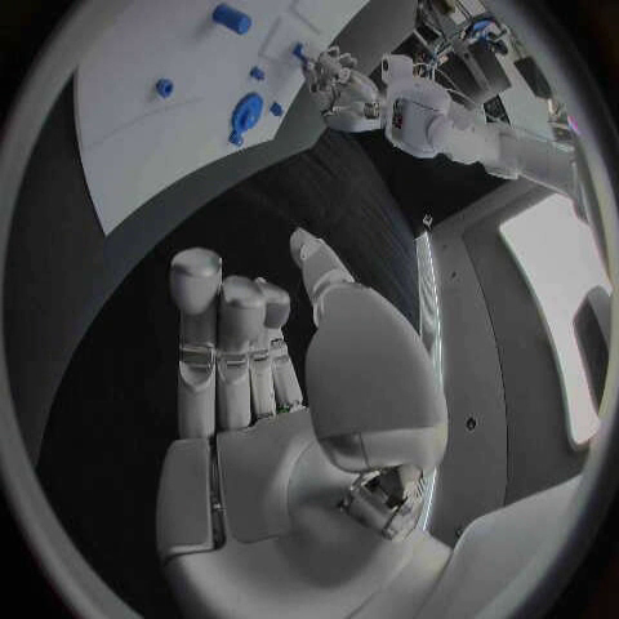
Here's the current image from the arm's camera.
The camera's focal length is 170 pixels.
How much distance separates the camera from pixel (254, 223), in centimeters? Approximately 80.4 cm.
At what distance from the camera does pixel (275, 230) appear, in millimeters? Approximately 880 mm.
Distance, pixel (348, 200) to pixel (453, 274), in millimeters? Approximately 1470 mm.
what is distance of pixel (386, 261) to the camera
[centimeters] Approximately 161.9 cm.
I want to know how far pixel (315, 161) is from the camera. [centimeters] Approximately 128.3 cm.
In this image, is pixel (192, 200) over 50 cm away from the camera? No.
